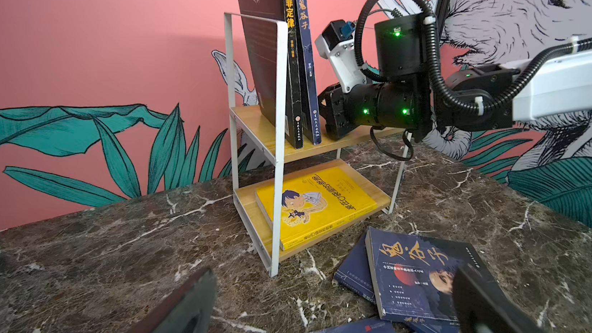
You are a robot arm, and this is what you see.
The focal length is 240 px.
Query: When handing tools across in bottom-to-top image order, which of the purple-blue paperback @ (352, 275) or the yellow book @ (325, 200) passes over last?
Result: the yellow book
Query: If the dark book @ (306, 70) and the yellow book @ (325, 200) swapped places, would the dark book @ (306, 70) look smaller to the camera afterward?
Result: yes
